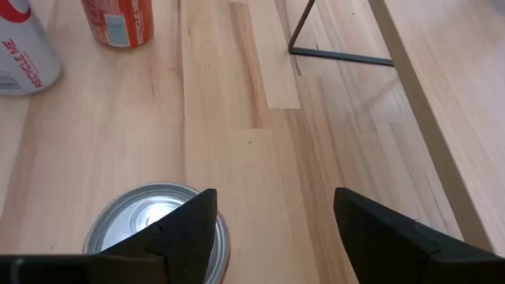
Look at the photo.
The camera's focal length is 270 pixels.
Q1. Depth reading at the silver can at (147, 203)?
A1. 4.6 inches

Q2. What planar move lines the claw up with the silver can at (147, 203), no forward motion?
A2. 2.2 inches to the left, 0.3 inches down

